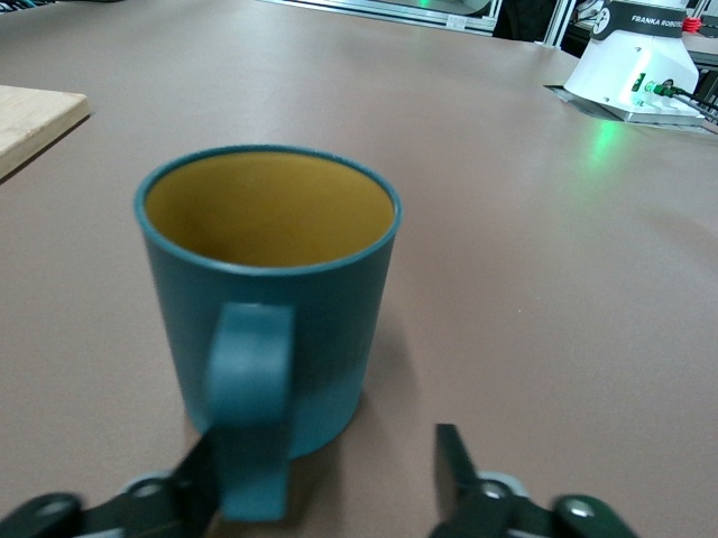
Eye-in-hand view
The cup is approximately 2.7 in in width.
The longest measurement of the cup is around 4.5 in.
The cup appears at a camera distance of 7.0 in.
